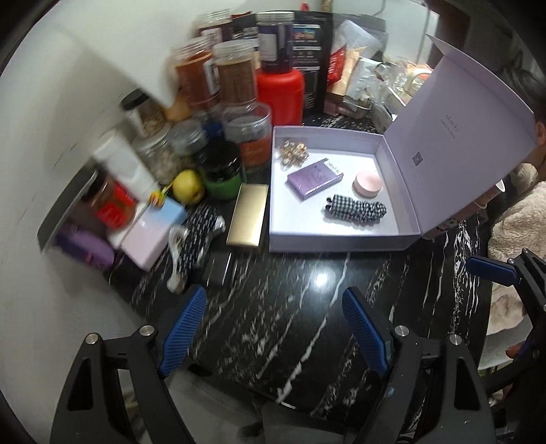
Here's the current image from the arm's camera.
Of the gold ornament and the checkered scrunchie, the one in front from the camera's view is the checkered scrunchie.
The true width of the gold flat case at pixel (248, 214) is 4 cm.
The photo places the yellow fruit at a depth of 31 cm.
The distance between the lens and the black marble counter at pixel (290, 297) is 28 cm.
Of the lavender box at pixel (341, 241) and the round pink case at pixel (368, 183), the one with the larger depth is the round pink case.
